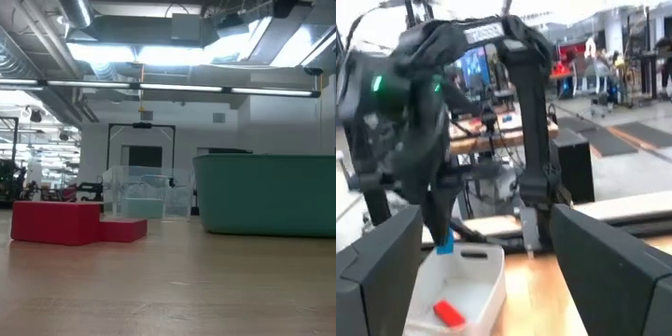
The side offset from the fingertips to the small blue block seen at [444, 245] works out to 38 millimeters left.
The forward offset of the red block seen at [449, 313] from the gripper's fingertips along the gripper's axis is 280 millimeters.
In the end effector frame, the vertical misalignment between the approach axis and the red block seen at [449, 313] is 346 millimeters down.
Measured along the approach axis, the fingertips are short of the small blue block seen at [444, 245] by 264 millimeters.
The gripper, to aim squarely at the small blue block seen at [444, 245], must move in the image down.
